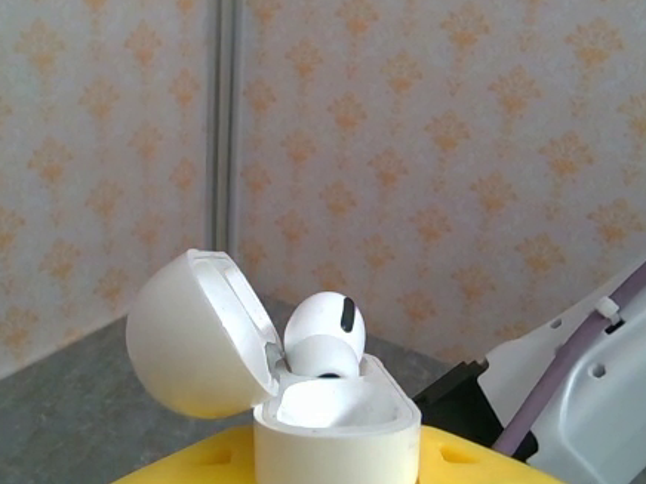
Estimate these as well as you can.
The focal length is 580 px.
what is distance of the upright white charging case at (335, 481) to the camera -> 6.4 cm, roughly.
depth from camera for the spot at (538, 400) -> 21.9 cm, roughly.
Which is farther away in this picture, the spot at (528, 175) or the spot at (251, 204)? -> The more distant is the spot at (251, 204).
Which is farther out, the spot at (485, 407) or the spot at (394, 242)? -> It would be the spot at (394, 242).
